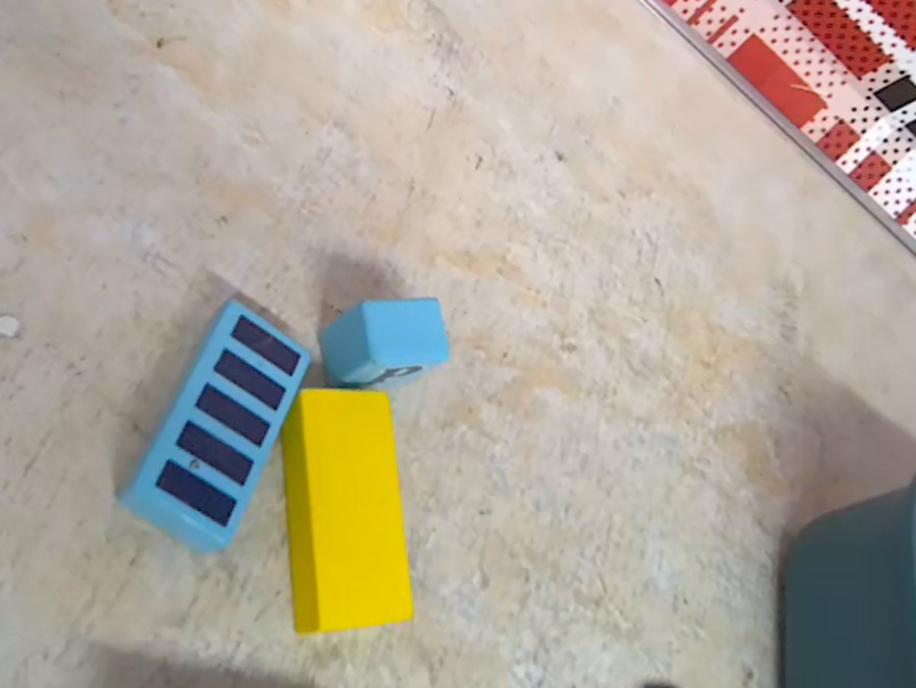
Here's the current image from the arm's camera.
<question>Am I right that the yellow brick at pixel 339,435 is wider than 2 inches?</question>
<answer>no</answer>
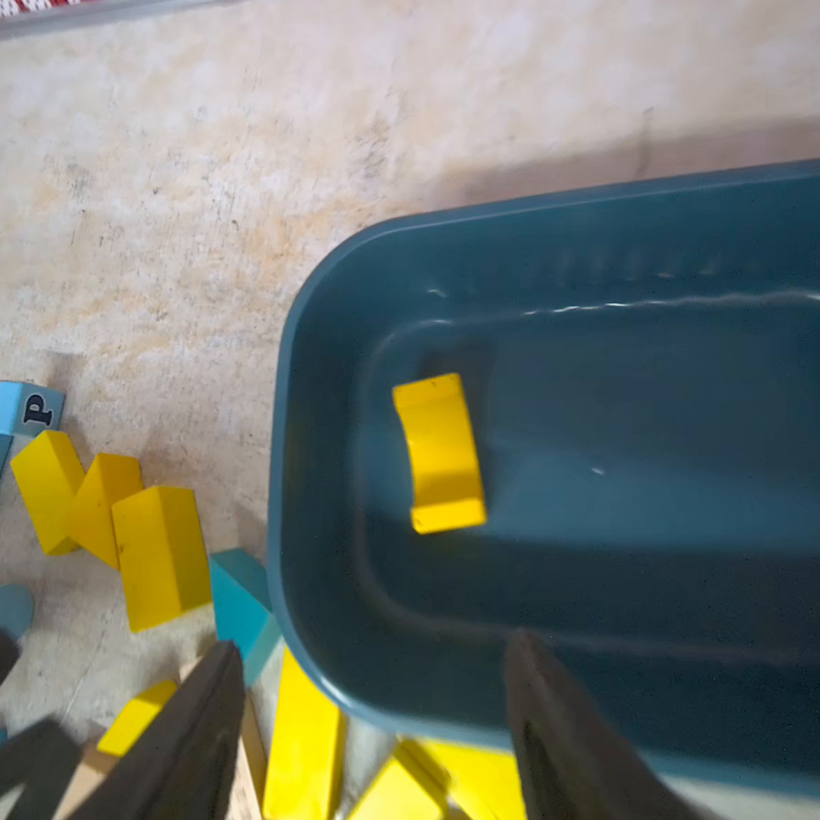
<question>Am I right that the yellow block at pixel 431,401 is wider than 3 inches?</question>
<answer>no</answer>
